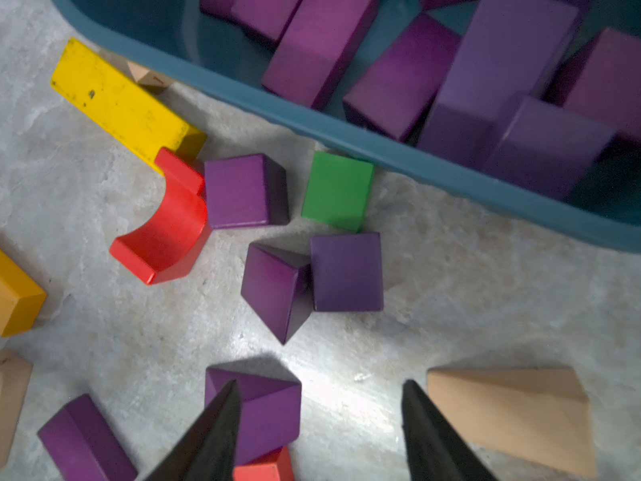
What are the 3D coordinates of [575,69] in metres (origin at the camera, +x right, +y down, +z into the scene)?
(0.092, -0.057, 0.094)

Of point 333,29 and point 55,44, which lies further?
point 55,44

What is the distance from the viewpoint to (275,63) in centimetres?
11.9

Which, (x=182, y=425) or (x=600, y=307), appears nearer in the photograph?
(x=600, y=307)

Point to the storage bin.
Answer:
[417,167]

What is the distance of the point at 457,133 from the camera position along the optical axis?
3.97 inches

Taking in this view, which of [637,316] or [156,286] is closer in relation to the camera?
[637,316]

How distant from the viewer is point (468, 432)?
113 mm

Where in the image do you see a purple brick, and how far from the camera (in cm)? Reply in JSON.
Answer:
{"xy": [271, 411], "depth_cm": 13.1}

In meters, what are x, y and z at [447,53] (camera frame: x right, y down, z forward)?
(0.051, -0.070, 0.107)

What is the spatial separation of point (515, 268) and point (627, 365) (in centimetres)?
5.8

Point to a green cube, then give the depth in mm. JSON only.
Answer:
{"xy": [337, 189], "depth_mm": 118}

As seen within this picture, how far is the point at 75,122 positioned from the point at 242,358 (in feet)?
0.525

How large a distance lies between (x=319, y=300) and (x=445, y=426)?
63 mm

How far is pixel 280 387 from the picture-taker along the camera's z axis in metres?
0.135

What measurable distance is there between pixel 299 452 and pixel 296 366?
0.042 m

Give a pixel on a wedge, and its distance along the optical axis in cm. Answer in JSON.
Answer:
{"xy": [347, 271], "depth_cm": 11.1}

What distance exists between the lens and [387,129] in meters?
0.111

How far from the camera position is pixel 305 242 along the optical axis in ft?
0.448

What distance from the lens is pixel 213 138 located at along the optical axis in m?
0.145

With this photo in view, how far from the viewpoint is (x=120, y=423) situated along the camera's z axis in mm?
161
